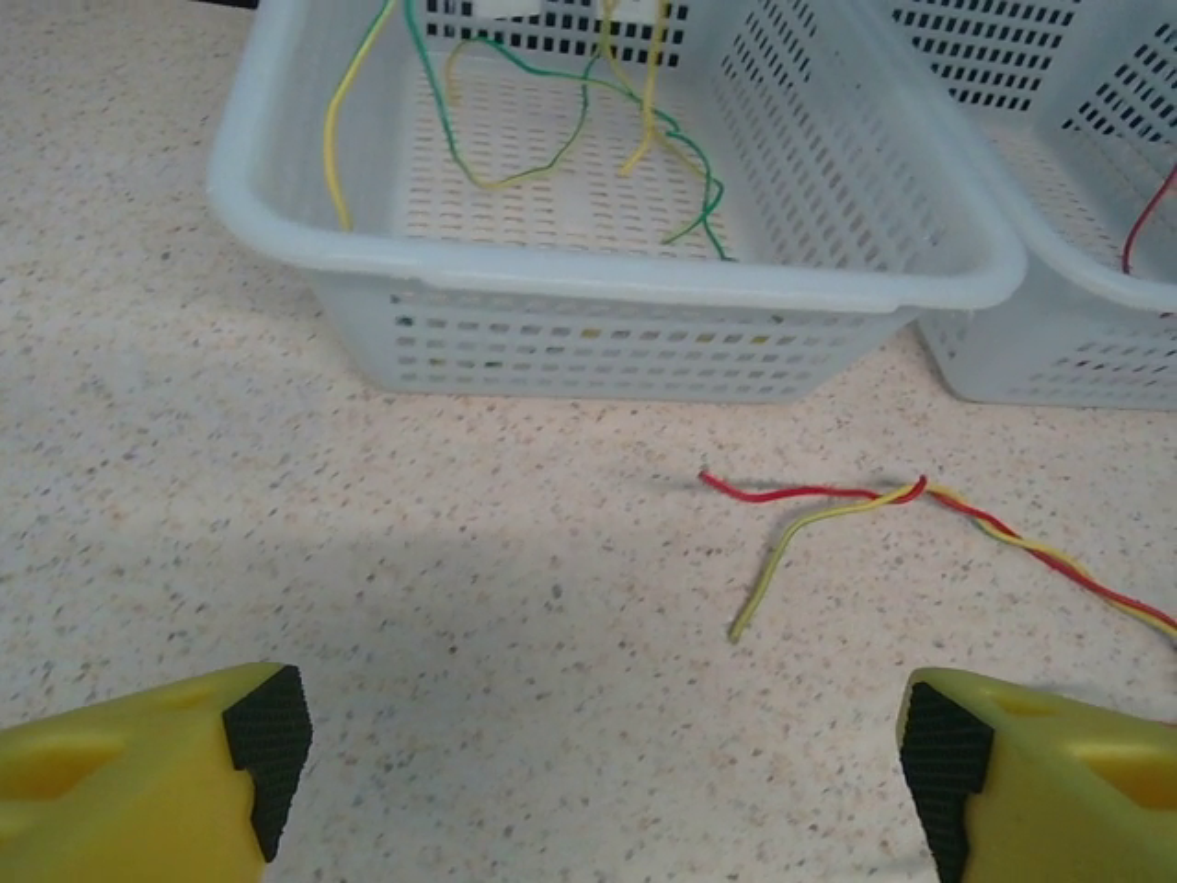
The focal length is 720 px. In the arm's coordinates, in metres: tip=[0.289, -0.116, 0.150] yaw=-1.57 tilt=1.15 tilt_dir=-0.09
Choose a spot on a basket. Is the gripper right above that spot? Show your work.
Basket: at (545, 286)
Where the gripper would land: (502, 863)
Gap right in the image ≈ -0.009 m, after correcting for the viewing angle (in raw pixels, the point is right of the landing spot)
Gap up in the image ≈ 0.124 m
Image right, in the arm's axes = (cos(yaw), sin(yaw)) = (cos(-1.57), sin(-1.57)) = (0.001, -1.000)
Image up, in the arm's axes = (-sin(yaw), cos(yaw)) = (1.000, 0.001)
Move = gap right × image right + gap up × image up = -0.009 × (0.001, -1.000) + 0.124 × (1.000, 0.001) = (0.124, 0.009) m
New position = tip + move = (0.289, -0.116) + (0.124, 0.009) = (0.413, -0.107) m
Distance to move = √(0.124² + 0.009²) = 0.124 m
Lined up (within 0.02 m)? 0.124 ≥ 0.02, so no
